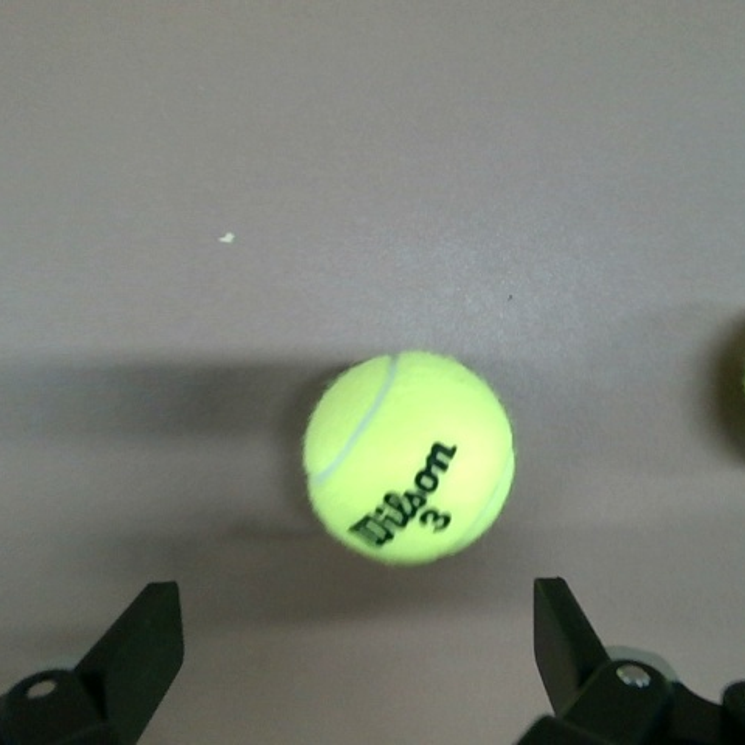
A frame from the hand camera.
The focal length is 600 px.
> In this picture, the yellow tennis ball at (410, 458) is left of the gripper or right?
Right, as far as I can tell.
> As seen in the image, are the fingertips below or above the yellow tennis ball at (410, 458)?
In the image, the fingertips are below the yellow tennis ball at (410, 458).
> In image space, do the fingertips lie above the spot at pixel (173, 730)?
Yes.
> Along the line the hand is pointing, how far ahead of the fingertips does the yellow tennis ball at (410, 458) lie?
That'd be 0.8 cm.
